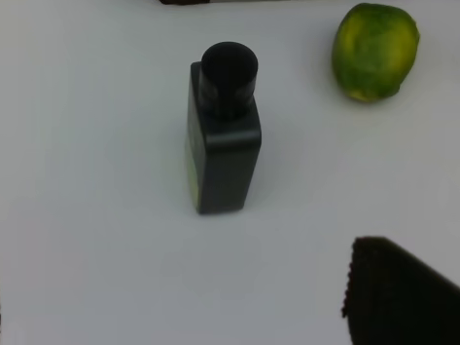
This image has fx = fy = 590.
Check whether the width of the green fruit is under 0.04 meters. True or false? false
What is the distance between the camera and the green fruit? 0.438 meters
